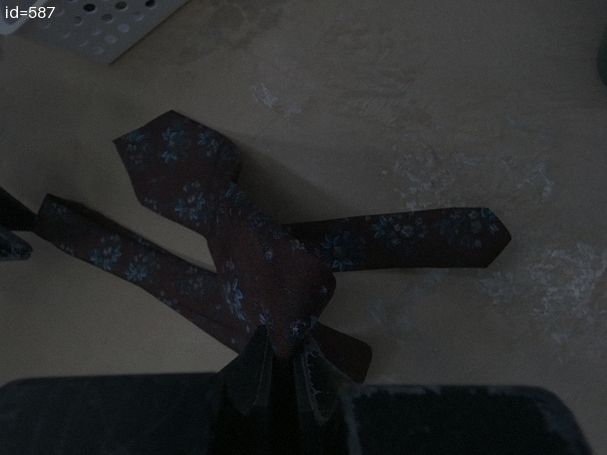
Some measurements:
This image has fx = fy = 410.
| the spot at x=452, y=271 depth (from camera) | 24cm. |
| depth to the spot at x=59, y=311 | 36cm. |
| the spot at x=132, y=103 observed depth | 34cm. |
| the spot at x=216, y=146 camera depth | 30cm. |
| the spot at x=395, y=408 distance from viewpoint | 3cm. |
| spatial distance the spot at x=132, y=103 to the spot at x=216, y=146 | 10cm. |
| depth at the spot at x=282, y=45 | 29cm. |
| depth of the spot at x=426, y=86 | 25cm. |
